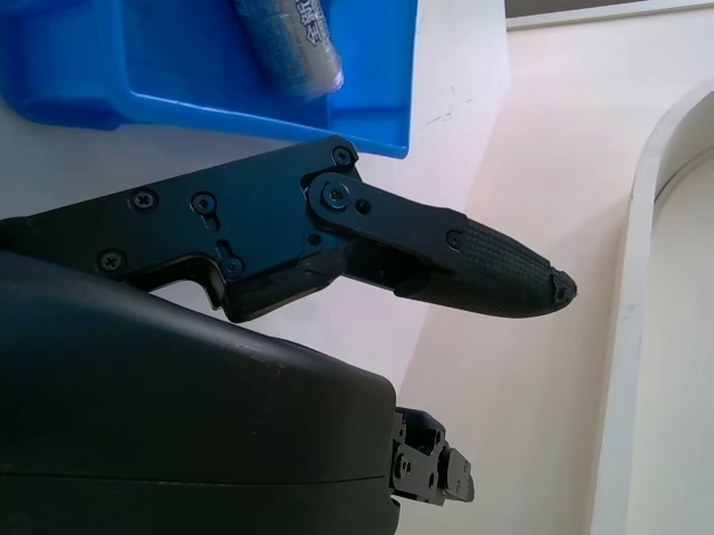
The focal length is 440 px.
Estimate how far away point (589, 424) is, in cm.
76.0
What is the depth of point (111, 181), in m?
0.214
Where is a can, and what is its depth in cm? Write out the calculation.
Location: (288, 32)
Endpoints: (258, 55), (327, 30)
Apparent size = √((327 - 258)² + (55 - 30)²) = 73 px
True size ≈ 4.4 cm
Depth = focal length · true size / apparent size = 440 · 4.4 / 73 = 26.5 cm
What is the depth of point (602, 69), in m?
1.023
